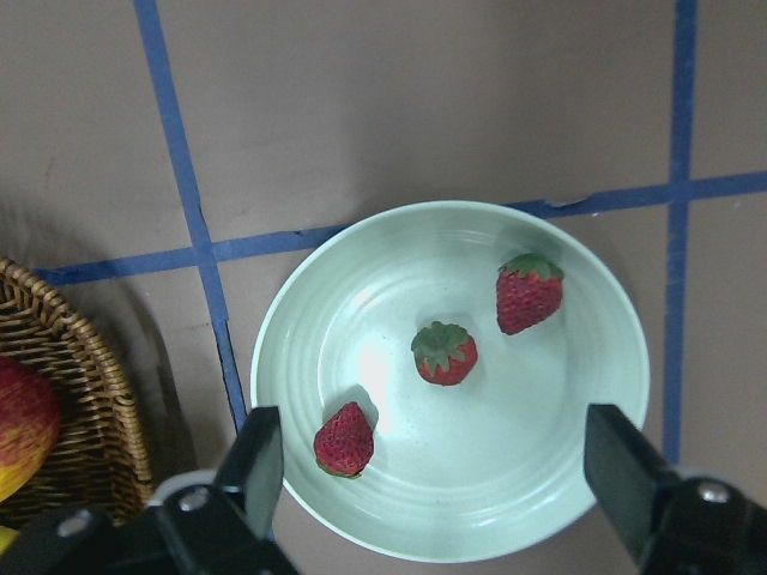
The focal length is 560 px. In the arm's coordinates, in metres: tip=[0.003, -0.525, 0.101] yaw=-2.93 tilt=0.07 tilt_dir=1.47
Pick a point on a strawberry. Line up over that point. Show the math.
Strawberry: at (529, 286)
Spot straight below the gripper: (426, 294)
Offset right in the picture ≈ 0.045 m
Offset up in the picture ≈ 0.011 m
Picture right, in the arm's axes = (cos(yaw), sin(yaw)) = (cos(-2.93), sin(-2.93)) = (-0.978, -0.210)
Picture up, in the arm's axes = (-sin(yaw), cos(yaw)) = (0.210, -0.978)
Move = offset right * picture right + offset up * picture up = 0.045 * (-0.978, -0.210) + 0.011 * (0.210, -0.978) = (-0.042, -0.020) m
New position = tip + move = (0.003, -0.525) + (-0.042, -0.020) = (-0.039, -0.545) m
Distance to move = sqrt((-0.042)^2 + (-0.020)^2) = 0.047 m
Lined up before the move (within 0.02 m)? 0.047 >= 0.02, so no
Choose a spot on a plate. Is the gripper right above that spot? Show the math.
Plate: at (472, 476)
Spot straight below the gripper: (426, 294)
Offset right in the picture ≈ 0.025 m
Offset up in the picture ≈ -0.106 m
Picture right, in the arm's axes = (cos(yaw), sin(yaw)) = (cos(-2.93), sin(-2.93)) = (-0.978, -0.210)
Picture up, in the arm's axes = (-sin(yaw), cos(yaw)) = (0.210, -0.978)
Move = offset right * picture right + offset up * picture up = 0.025 * (-0.978, -0.210) + (-0.106) * (0.210, -0.978) = (-0.047, 0.098) m
New position = tip + move = (0.003, -0.525) + (-0.047, 0.098) = (-0.044, -0.427) m
Distance to move = sqrt((-0.047)^2 + 0.098^2) = 0.109 m
Lined up (within 0.02 m)? 0.109 >= 0.02, so no
